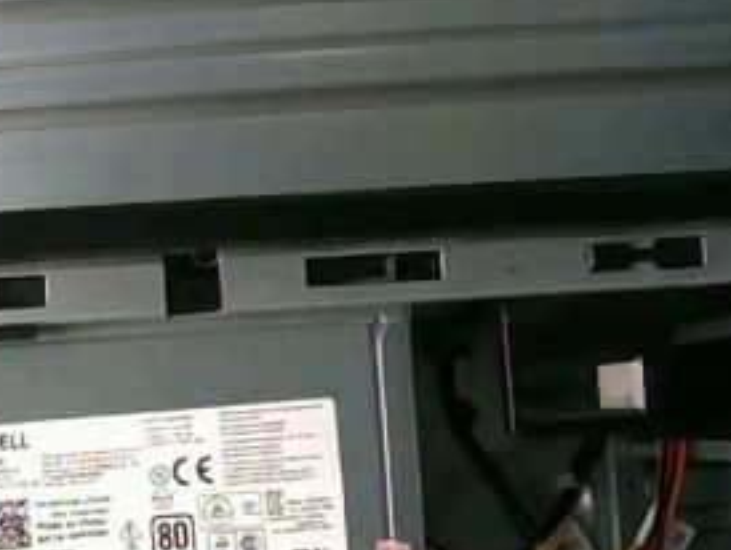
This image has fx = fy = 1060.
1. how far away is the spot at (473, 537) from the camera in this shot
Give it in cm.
36.9 centimeters
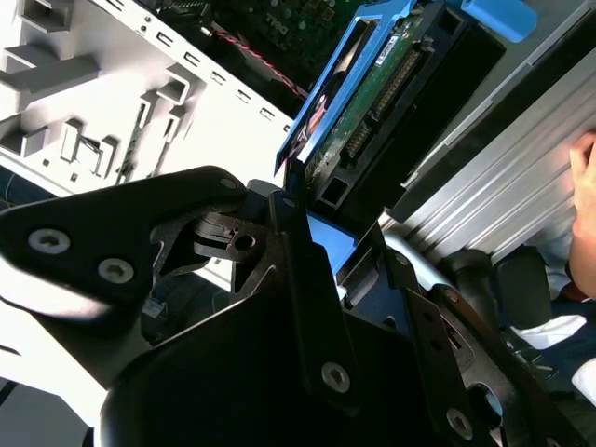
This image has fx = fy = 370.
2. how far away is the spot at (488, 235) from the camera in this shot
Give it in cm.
53.2 centimeters
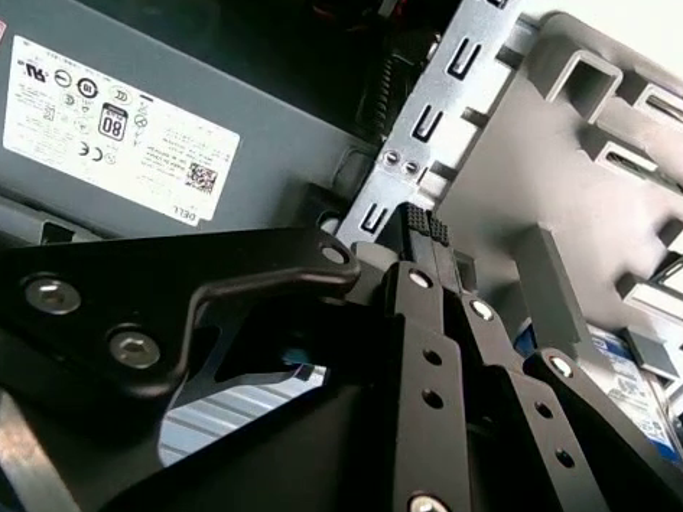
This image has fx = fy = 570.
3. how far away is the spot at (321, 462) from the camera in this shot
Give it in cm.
7.4 centimeters
